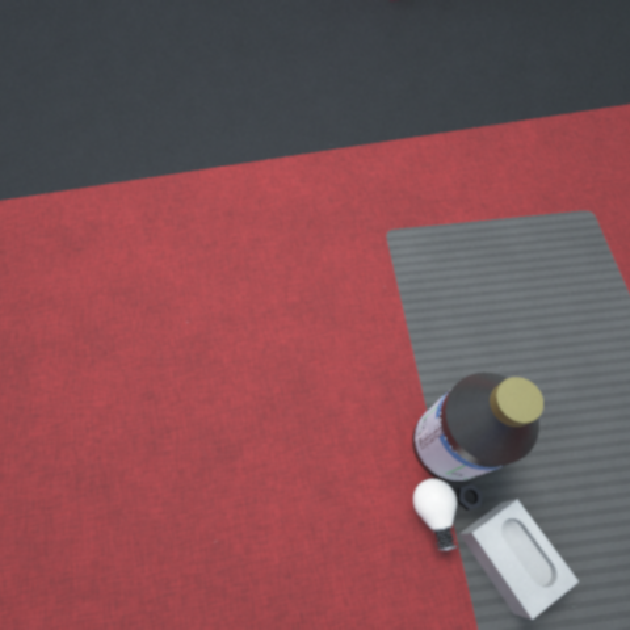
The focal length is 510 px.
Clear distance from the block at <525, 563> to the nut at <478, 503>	0.9 centimetres
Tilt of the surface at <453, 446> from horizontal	89°
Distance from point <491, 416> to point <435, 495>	11.6 centimetres
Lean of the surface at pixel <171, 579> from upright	90°
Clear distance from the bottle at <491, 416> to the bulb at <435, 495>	0.4 centimetres
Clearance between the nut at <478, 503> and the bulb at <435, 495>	0.7 centimetres
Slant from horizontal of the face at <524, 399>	0°
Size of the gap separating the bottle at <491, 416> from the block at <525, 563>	3.1 centimetres
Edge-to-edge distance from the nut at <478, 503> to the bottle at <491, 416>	0.5 centimetres
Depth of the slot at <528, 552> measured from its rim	1.0 centimetres
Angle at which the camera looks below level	66°
